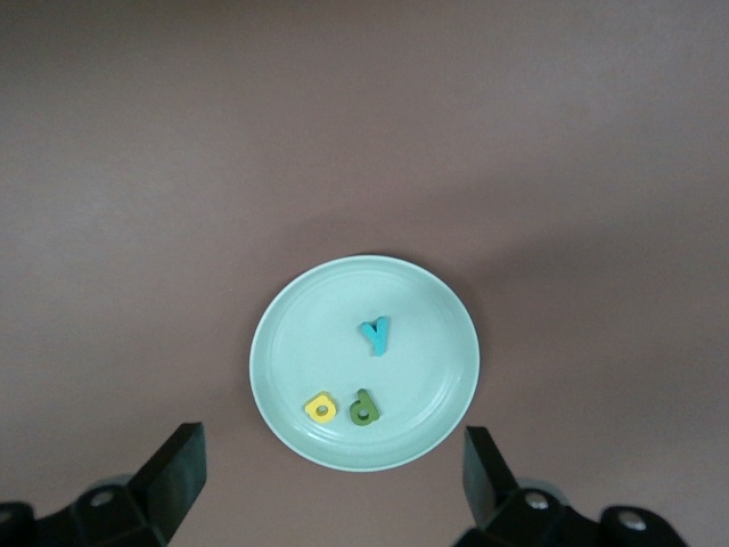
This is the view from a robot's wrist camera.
Prompt: Would a 9.8 centimeters advance of the TCP along its approach vector fall short of the green plate at 443,342? (yes/no)
Response: yes

Prompt: Looking at this frame, should the TCP go left to align with the green plate at 443,342? (yes/no)
Response: no

